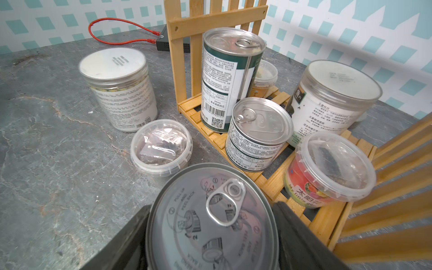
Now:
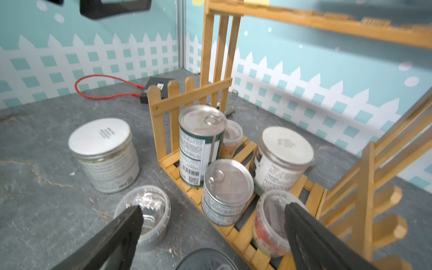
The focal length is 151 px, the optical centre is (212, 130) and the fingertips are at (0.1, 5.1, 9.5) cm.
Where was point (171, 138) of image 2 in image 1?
[192, 80]
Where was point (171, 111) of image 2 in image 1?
[192, 38]
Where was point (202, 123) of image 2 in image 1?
[233, 45]
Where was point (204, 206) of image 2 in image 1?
[230, 148]
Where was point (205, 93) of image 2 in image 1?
[233, 22]
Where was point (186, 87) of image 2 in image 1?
[212, 7]
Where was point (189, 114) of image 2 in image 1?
[216, 35]
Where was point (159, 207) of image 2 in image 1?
[180, 142]
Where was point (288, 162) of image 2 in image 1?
[346, 96]
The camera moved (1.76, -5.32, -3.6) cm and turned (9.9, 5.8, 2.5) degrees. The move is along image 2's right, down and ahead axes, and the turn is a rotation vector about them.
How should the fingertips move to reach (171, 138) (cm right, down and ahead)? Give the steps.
Match in image 1: (192, 80)
Lens distortion: small, but non-square pixels can throw off triangulation
Estimated depth ≈ 31.6 cm
Right of the camera ≈ -8.6 cm
Down from the camera ≈ 1.4 cm
From the fingertips = (right, down, depth) - fingertips = (-8.6, 1.4, 31.6) - (0.1, 5.1, 9.5) = (-8.7, -3.7, 22.1) cm
Between the fingers? no
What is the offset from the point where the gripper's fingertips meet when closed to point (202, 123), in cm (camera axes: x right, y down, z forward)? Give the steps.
Match in image 1: (233, 45)
Lens distortion: small, but non-square pixels can throw off triangulation
Estimated depth ≈ 23.3 cm
Right of the camera = (x - centre x) * depth / focal length = (202 - 212) * 23.3 / 151 = -1.5 cm
Down from the camera = (y - centre y) * depth / focal length = (123 - 130) * 23.3 / 151 = -1.1 cm
From the fingertips = (right, down, depth) - fingertips = (-1.5, -1.1, 23.3) - (0.1, 5.1, 9.5) = (-1.6, -6.2, 13.8) cm
Between the fingers? no
